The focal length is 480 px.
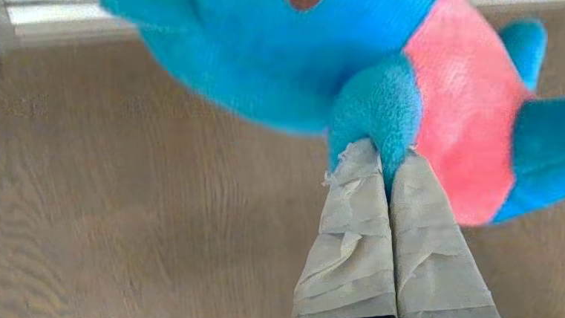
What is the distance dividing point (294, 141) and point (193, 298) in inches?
10.85

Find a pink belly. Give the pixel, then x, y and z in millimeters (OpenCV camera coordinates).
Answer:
[468,102], at (58, -18, 147)

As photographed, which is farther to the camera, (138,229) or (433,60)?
(138,229)

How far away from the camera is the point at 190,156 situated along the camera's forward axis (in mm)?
714

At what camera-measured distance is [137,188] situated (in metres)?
0.69

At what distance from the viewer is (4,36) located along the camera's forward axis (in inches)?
24.02

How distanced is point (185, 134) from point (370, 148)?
607mm

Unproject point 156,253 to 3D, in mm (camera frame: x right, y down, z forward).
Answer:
(-176, 134, 698)

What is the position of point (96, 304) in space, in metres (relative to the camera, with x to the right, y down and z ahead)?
(-0.251, 0.198, 0.676)

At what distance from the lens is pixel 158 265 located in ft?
2.29

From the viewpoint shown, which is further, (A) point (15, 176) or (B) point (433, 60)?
(A) point (15, 176)

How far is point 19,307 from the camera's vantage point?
653 mm

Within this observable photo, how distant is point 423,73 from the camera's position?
146 mm

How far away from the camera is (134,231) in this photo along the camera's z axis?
0.69 meters

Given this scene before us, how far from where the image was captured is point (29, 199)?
659 mm

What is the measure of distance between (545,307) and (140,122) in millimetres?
791

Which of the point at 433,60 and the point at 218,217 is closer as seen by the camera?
the point at 433,60

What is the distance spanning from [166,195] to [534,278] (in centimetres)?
68.0
